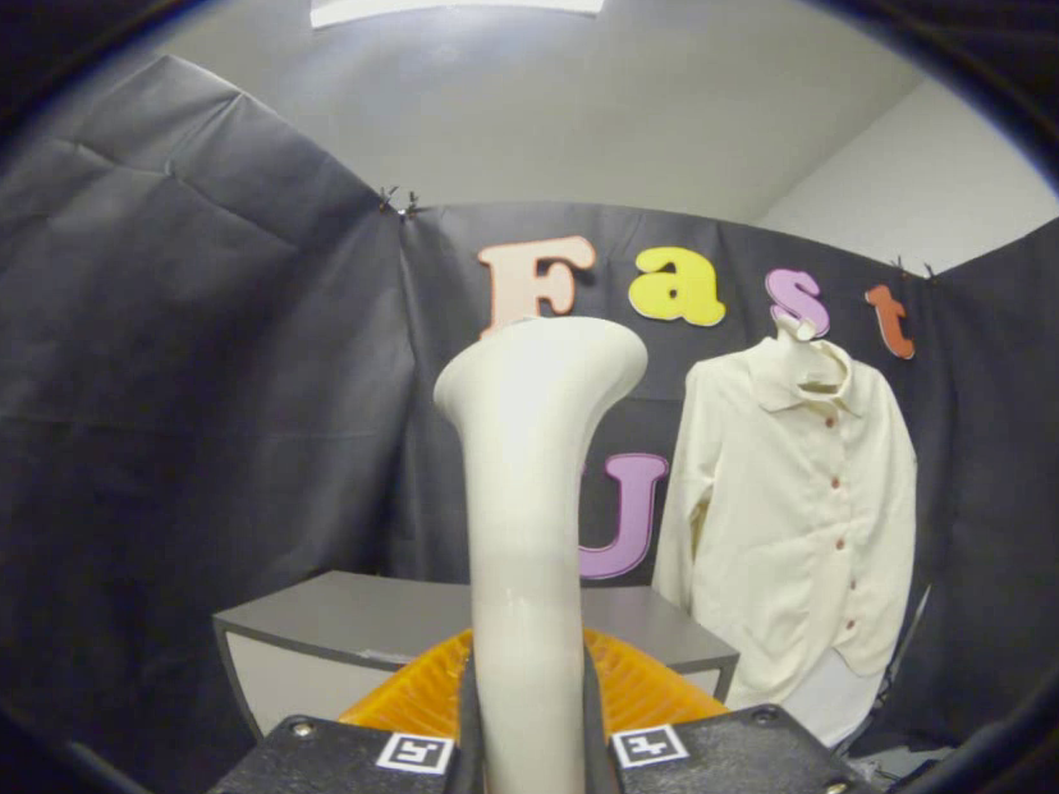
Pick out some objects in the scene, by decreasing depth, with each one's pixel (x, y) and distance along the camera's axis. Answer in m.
1. yellow letter a: [674, 283], 0.887 m
2. purple letter s: [794, 293], 0.881 m
3. cream button-up shirt: [788, 522], 0.479 m

